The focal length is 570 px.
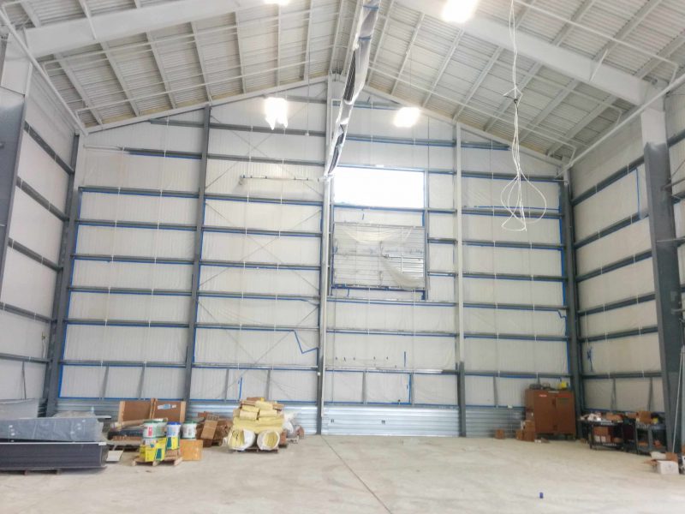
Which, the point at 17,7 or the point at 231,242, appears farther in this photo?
the point at 231,242

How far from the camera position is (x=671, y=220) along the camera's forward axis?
14641 millimetres

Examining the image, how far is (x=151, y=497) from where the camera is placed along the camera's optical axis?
26.9 ft

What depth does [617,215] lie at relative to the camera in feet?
56.8

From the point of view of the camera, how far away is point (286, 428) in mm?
15211

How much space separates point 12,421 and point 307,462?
5.62 m

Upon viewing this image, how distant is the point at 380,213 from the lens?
1944 centimetres

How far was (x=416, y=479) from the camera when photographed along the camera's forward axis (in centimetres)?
999

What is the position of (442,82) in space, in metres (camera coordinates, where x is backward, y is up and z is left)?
(-18.75, 5.74, -3.28)

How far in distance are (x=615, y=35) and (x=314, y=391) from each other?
1303 cm

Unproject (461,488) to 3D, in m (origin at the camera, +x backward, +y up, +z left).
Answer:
(-9.24, -3.76, -1.94)

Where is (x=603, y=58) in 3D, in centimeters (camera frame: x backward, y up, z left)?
(-1452, 505, -665)

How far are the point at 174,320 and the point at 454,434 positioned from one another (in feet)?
31.7

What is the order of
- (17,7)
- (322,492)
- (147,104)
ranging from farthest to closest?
(147,104) → (17,7) → (322,492)

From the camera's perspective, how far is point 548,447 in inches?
622

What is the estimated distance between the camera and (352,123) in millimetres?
20141

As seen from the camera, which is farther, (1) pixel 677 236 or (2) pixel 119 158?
(2) pixel 119 158

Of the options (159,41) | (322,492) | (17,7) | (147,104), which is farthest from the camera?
(147,104)

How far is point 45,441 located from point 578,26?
14386 mm

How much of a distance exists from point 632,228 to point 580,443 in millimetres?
6626

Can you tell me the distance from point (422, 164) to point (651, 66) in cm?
762

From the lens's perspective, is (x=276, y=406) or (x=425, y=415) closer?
(x=276, y=406)

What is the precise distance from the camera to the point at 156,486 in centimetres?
905
